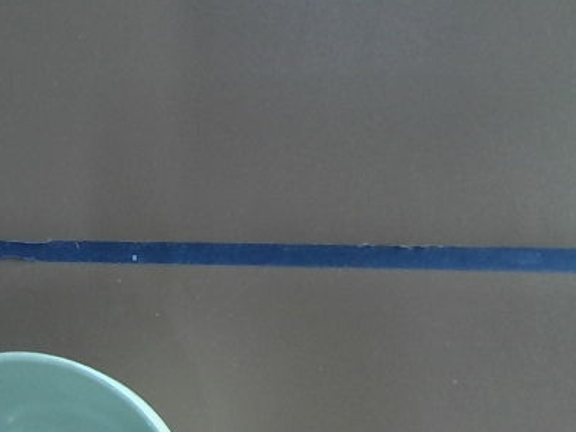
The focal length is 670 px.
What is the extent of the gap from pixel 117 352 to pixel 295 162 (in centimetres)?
11.6

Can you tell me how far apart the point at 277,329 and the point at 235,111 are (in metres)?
0.10

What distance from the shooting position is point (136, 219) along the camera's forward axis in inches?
11.68

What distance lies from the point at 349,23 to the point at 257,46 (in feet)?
0.14

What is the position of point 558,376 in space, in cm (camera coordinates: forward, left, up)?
(28.0, -11.0, -6.6)

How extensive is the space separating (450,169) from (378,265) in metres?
0.05

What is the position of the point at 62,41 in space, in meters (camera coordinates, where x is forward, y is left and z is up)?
(0.310, 0.106, 0.083)

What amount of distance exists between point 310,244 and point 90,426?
12.3cm

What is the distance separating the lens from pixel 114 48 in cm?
30.9

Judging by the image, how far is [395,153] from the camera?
296mm

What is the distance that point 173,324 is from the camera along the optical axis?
28.9 centimetres

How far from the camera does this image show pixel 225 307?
0.950ft

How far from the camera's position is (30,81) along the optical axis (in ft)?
1.01

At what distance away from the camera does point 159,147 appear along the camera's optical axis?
0.987 ft

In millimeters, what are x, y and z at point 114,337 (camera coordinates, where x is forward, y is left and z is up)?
(290, 77, -54)

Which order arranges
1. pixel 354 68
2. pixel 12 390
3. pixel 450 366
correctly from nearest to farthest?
pixel 12 390 < pixel 450 366 < pixel 354 68

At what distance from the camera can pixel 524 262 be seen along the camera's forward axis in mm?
287

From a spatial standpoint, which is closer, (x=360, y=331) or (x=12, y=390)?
(x=12, y=390)

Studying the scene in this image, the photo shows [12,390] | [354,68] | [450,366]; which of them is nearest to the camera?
[12,390]

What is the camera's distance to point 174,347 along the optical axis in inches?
11.34

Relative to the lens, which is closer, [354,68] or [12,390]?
[12,390]

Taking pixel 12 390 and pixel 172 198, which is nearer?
pixel 12 390

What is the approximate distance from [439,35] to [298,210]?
100 mm
